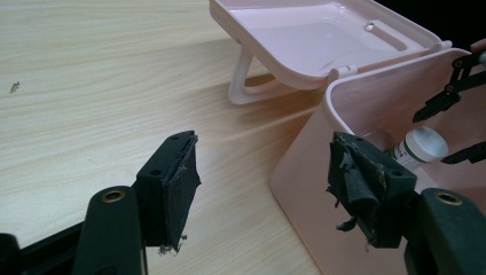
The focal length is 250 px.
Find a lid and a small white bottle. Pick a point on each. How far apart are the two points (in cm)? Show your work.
Lid: at (307, 37), depth ~ 27.2 cm
Small white bottle: at (422, 148), depth ~ 25.9 cm
Gap in the image plane ~ 16.9 cm
Depth gap = 27.2 - 25.9 = 1.3 cm
Total distance = sqrt(gap in the image plane**2 + depth gap**2) = sqrt(16.9**2 + 1.3**2) = 16.9 cm
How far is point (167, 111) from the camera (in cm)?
27.4
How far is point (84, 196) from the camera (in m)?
0.206
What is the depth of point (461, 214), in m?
0.060
